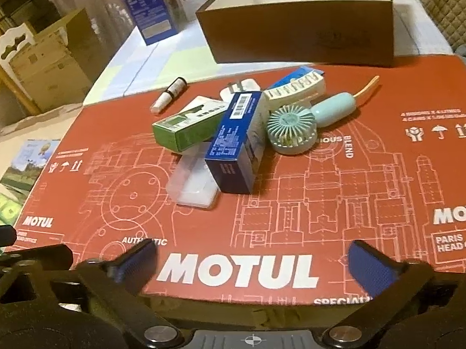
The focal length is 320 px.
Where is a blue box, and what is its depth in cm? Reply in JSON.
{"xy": [233, 158], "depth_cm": 32.9}
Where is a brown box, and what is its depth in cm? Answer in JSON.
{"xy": [313, 12], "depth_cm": 43.5}
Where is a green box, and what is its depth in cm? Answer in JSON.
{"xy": [195, 124], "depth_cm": 39.5}
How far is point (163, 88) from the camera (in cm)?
59.5
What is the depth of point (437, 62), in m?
0.444
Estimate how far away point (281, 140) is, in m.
0.389
